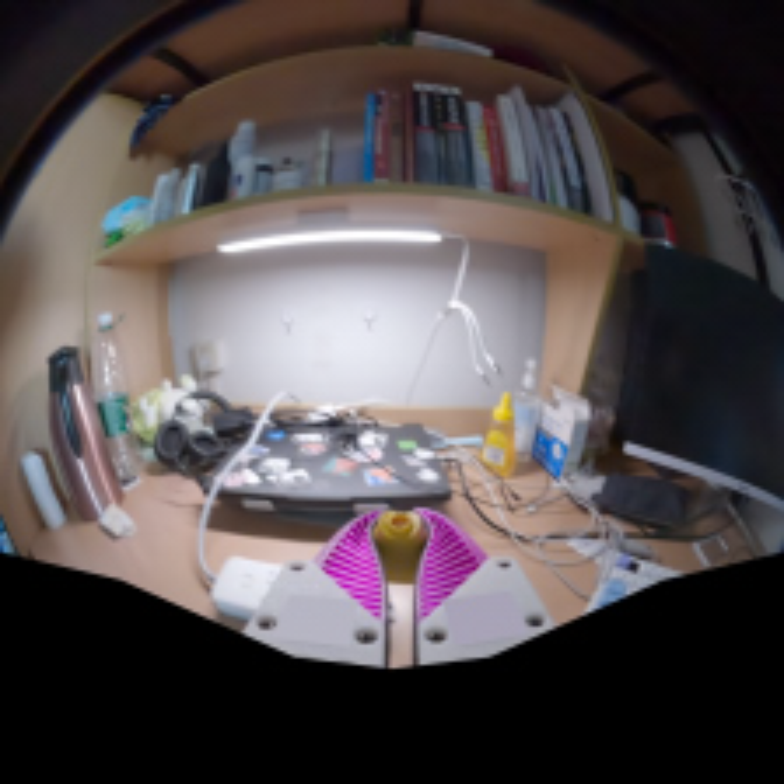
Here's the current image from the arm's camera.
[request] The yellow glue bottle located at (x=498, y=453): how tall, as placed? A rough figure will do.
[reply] 136 millimetres.
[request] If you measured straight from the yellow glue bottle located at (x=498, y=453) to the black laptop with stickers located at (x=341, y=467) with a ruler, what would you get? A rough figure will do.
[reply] 277 millimetres.
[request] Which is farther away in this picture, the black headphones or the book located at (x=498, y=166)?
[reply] The black headphones.
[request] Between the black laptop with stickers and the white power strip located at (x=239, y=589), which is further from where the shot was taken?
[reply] The black laptop with stickers.
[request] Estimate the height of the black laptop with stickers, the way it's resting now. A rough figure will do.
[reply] 83 millimetres.
